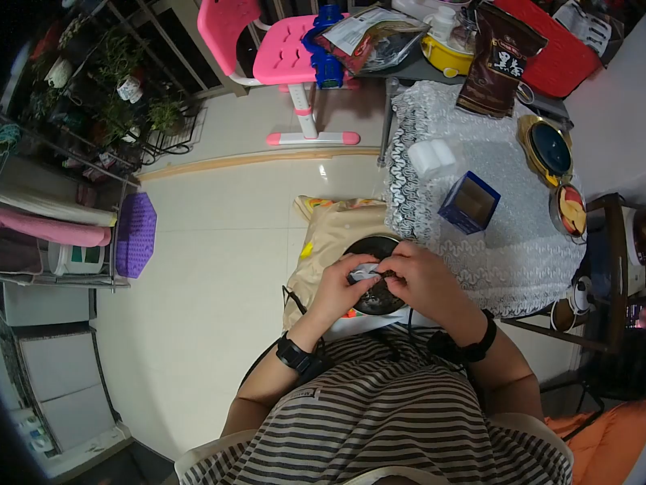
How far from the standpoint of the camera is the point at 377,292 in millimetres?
464

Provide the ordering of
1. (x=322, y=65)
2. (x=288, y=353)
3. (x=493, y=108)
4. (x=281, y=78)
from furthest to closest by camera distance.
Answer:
(x=281, y=78) > (x=322, y=65) > (x=493, y=108) > (x=288, y=353)

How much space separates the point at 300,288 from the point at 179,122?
1065mm

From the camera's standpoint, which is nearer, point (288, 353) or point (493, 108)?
point (288, 353)

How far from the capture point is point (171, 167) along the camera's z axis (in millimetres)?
1122

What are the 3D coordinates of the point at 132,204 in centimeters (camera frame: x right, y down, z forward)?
(-116.3, -22.8, 116.7)

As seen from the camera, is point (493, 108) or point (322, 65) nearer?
point (493, 108)

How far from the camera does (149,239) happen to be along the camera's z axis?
3.786 ft

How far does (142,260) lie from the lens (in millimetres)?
1143

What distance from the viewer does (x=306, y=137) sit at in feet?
3.156

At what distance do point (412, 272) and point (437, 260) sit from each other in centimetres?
3.6

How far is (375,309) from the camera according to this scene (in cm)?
46.0

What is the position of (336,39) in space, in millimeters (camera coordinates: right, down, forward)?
(19, -552, 513)

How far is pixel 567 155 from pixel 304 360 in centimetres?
78.5

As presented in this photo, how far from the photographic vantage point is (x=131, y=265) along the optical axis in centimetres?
114.8

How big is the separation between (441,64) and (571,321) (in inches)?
36.10

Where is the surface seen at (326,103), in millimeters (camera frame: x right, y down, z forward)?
(2, -652, 1044)

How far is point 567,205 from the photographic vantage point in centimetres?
34.9

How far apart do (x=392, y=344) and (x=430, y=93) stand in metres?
0.545

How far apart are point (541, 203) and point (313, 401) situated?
1.982ft

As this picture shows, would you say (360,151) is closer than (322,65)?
No

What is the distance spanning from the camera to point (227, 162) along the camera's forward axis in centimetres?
105.5

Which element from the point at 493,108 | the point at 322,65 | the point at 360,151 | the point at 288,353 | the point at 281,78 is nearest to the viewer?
the point at 288,353
